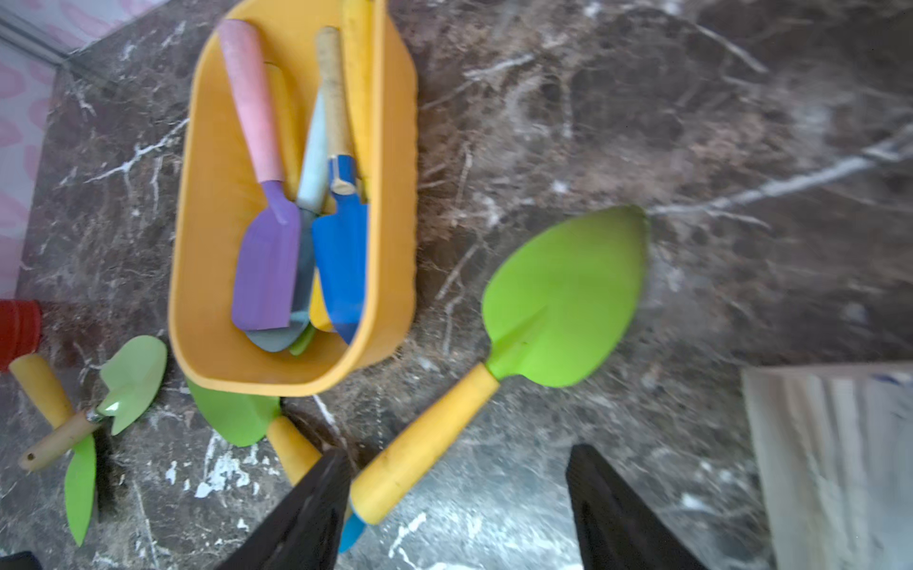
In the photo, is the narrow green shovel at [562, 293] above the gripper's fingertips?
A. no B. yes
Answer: B. yes
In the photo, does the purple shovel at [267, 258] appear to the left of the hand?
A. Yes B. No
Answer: A. Yes
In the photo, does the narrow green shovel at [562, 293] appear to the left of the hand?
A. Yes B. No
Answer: B. No
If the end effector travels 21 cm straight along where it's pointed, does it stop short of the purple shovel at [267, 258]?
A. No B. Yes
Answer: A. No
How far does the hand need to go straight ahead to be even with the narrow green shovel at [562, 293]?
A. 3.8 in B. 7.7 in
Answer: A. 3.8 in
